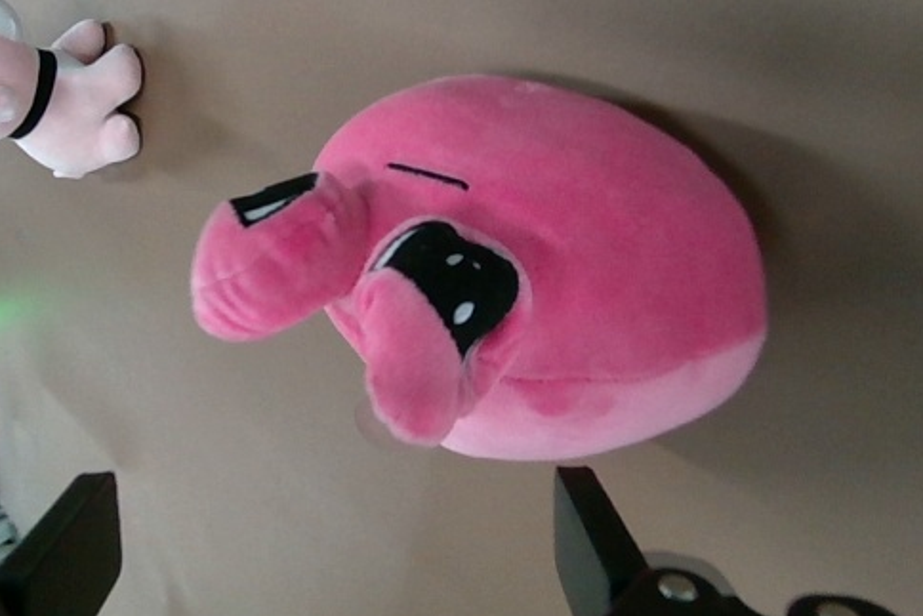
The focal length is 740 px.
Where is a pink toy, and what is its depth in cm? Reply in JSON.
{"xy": [536, 271], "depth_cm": 21.4}
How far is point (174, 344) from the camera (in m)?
0.640
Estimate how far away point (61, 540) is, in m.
0.122
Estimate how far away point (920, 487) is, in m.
0.281
